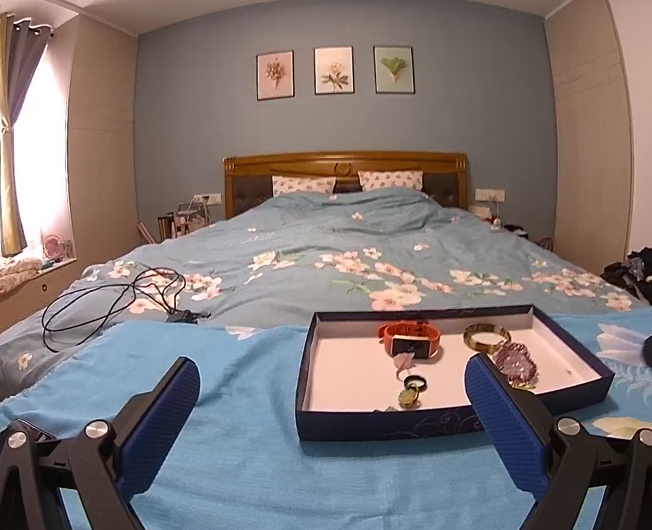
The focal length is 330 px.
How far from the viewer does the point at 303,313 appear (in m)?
0.600

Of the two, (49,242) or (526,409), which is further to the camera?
(49,242)

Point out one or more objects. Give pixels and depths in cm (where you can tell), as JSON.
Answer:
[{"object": "tray", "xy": [452, 424], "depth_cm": 22.5}, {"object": "blue blanket", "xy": [328, 510], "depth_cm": 16.9}, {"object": "black cable", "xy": [113, 305]}]

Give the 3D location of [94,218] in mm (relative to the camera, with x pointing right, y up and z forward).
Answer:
(-1797, 362, 2102)

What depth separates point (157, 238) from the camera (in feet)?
8.766

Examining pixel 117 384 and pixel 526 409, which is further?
pixel 117 384

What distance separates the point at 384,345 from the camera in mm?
366

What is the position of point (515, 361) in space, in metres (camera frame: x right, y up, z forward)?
(0.197, -0.101, 0.295)

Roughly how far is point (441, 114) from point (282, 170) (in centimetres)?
126.6

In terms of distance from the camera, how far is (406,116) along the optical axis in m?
2.229

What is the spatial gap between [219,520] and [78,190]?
2569mm

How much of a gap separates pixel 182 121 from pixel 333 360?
2.712 metres

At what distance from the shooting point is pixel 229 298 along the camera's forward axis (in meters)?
0.717

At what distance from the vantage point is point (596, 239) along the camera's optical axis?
172.3cm

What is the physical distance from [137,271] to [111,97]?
2123mm

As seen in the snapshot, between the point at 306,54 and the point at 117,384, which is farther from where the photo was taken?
the point at 306,54

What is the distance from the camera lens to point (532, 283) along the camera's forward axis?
2.654ft

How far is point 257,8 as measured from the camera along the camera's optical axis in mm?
2076
